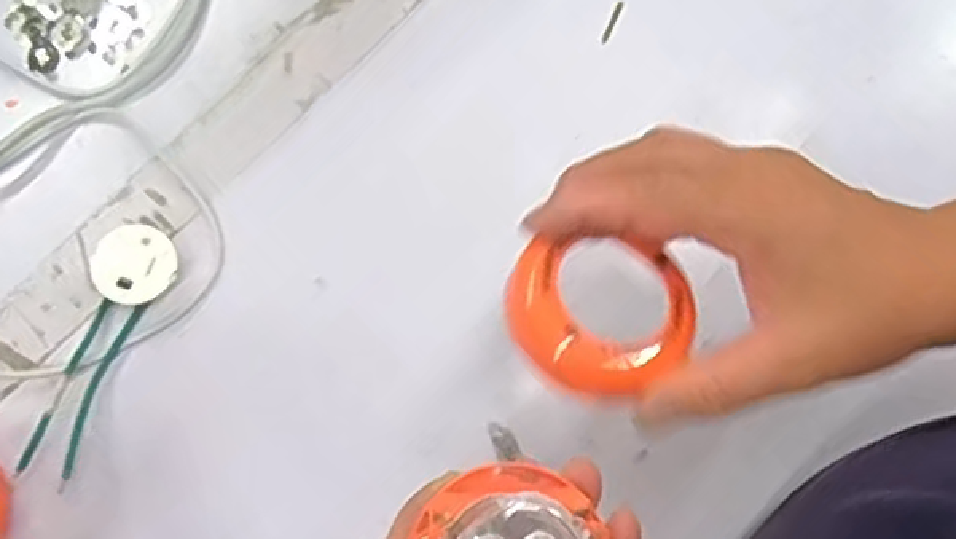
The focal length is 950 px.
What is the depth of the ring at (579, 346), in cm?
33.2
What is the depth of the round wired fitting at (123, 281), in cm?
45.2
